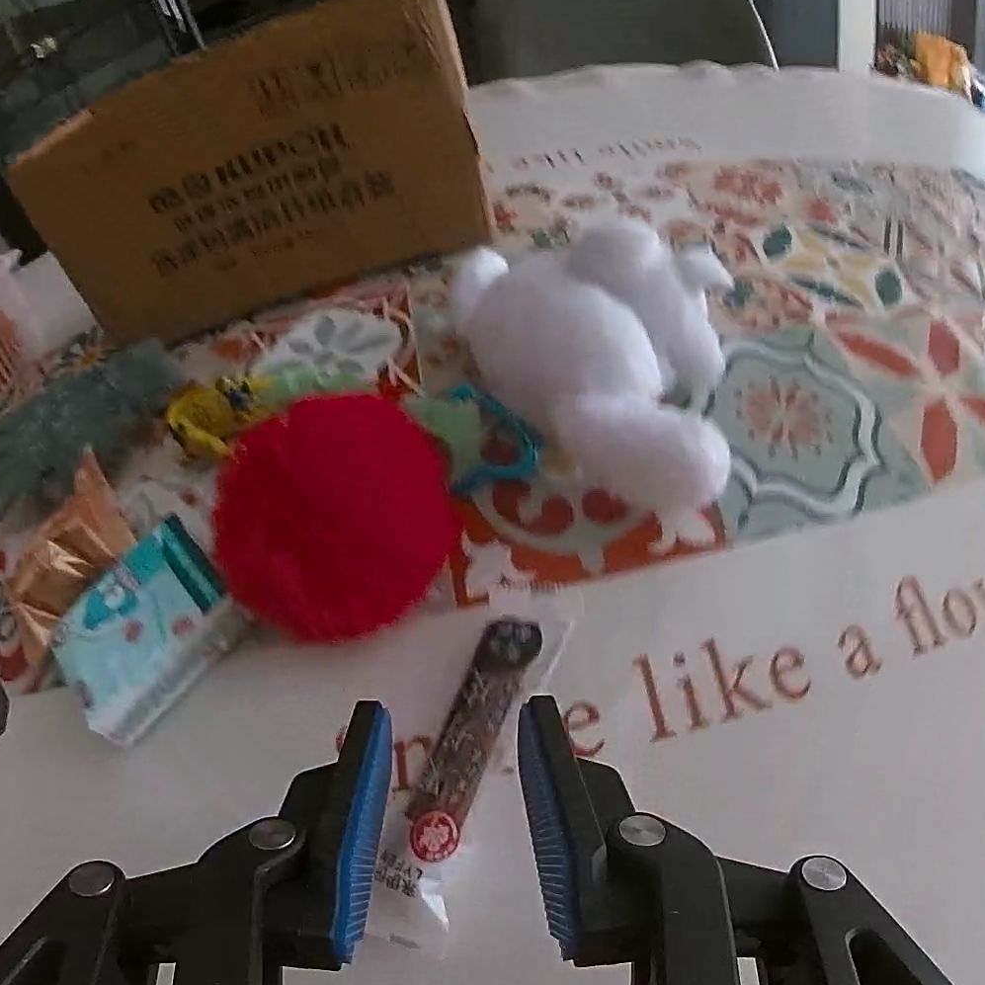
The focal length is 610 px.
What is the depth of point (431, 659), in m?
0.189
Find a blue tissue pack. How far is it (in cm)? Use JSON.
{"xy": [147, 631], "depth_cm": 18.4}
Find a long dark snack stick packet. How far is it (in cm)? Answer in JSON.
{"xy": [478, 730], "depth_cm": 16.8}
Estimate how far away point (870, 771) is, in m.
0.139
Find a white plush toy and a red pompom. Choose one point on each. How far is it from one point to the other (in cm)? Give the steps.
White plush toy: at (602, 374), depth: about 18.0 cm
Red pompom: at (335, 518), depth: about 16.5 cm
Difference in the image plane: about 9.1 cm
Depth difference = 18.0 - 16.5 = 1.5 cm
Total distance = sqrt(difference in the image plane^2 + depth difference^2) = sqrt(9.1^2 + 1.5^2) = 9.2 cm
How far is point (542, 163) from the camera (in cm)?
36.0
